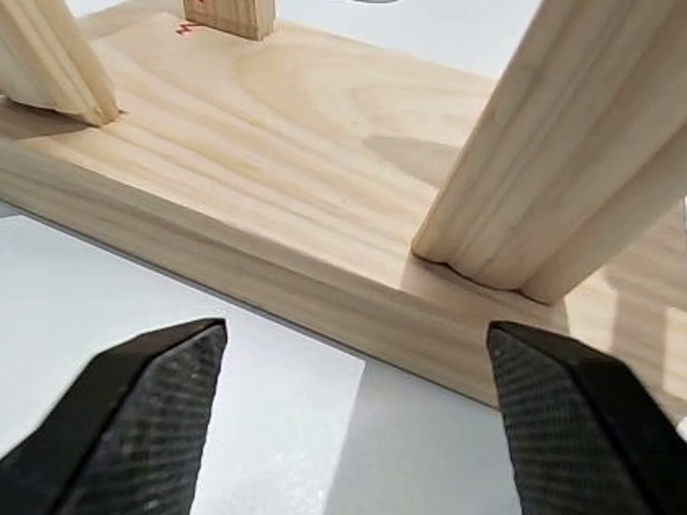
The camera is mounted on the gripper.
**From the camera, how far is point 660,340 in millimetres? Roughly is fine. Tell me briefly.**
Approximately 125 millimetres.

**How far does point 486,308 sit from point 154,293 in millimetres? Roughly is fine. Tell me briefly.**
roughly 99 millimetres

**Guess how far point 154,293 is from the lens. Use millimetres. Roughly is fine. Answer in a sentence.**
It's roughly 154 millimetres from the lens.

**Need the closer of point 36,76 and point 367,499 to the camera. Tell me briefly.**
Closer: point 367,499

